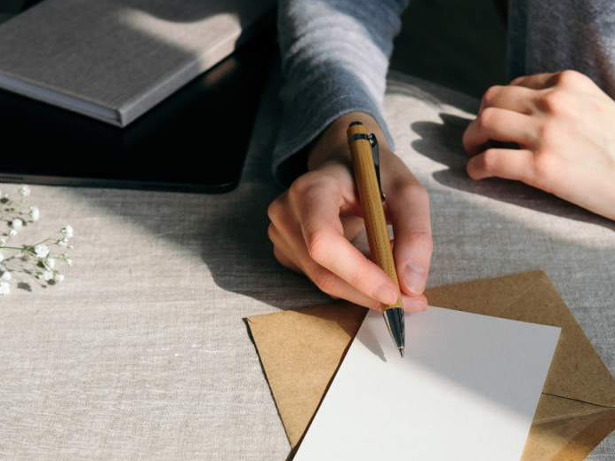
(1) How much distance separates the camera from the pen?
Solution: 0.385 meters
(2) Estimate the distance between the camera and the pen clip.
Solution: 0.414 meters
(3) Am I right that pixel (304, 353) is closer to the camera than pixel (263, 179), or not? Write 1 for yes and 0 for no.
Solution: 1
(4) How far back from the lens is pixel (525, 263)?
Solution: 0.423 meters
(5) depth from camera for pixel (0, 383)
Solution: 0.358 meters
